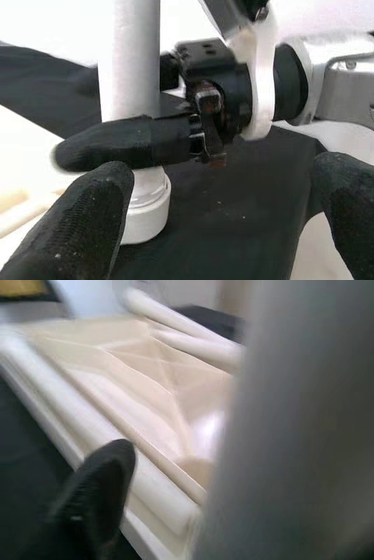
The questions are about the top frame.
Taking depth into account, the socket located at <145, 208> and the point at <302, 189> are 21.2 centimeters apart.
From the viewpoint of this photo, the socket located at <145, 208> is 24.9 centimeters away.
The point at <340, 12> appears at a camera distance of 33.0 centimeters.
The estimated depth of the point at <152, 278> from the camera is 25.4 centimeters.
